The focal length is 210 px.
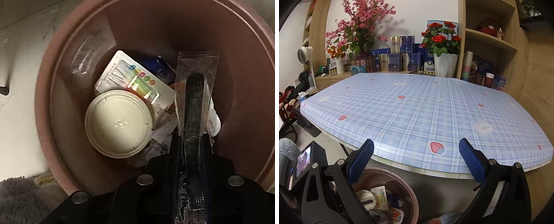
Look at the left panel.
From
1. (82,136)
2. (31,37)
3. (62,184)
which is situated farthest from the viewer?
(31,37)

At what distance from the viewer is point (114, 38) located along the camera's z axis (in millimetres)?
265

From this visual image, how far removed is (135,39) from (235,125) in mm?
204

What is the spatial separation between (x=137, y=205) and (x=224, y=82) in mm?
285

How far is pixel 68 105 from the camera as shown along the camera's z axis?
0.227 m

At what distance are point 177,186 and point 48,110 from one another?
0.447ft

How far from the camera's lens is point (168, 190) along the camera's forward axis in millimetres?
80

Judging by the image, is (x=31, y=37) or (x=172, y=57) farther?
(x=31, y=37)

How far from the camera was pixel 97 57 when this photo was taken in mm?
268

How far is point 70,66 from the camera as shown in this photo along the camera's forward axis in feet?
0.691

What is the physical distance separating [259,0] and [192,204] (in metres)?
0.695

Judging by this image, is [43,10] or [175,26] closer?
[175,26]

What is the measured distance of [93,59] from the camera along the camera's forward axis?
0.848 feet

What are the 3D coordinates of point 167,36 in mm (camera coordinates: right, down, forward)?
(43, -114, 303)

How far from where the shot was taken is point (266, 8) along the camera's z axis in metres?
0.533

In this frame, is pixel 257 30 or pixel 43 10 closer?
pixel 257 30

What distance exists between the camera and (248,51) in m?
0.219

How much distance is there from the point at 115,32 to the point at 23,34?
41.7 cm

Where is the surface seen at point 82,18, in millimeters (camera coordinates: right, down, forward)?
(-55, -84, 182)

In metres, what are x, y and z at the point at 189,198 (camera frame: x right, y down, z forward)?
(0.025, 0.046, 0.102)

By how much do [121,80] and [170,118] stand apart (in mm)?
88

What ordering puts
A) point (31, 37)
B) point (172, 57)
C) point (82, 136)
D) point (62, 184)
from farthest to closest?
point (31, 37)
point (172, 57)
point (82, 136)
point (62, 184)

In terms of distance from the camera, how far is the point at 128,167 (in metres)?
0.315
